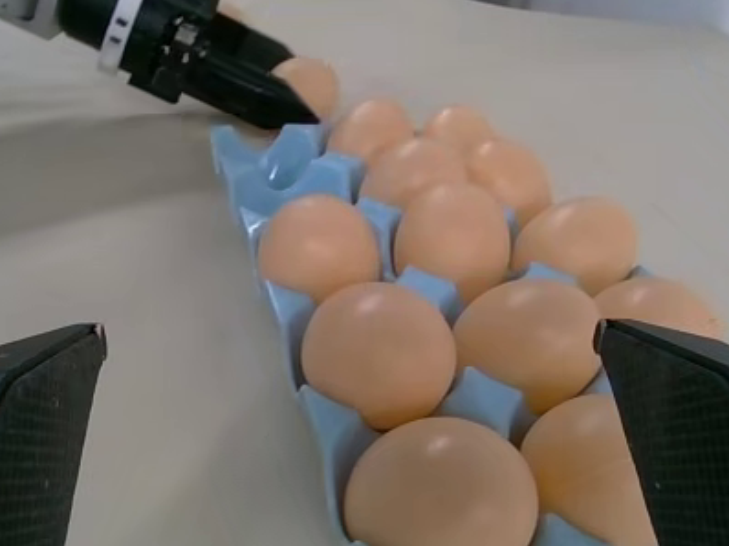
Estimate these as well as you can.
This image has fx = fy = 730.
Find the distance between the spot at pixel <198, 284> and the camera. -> 30cm
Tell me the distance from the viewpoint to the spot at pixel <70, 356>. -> 9cm
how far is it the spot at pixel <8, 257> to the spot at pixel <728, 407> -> 30cm
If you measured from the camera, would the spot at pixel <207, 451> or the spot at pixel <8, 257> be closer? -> the spot at pixel <207, 451>
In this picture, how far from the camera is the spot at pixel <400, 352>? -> 21cm
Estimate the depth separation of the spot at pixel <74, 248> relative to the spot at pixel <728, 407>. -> 24cm
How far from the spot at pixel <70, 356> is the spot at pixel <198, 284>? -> 22cm
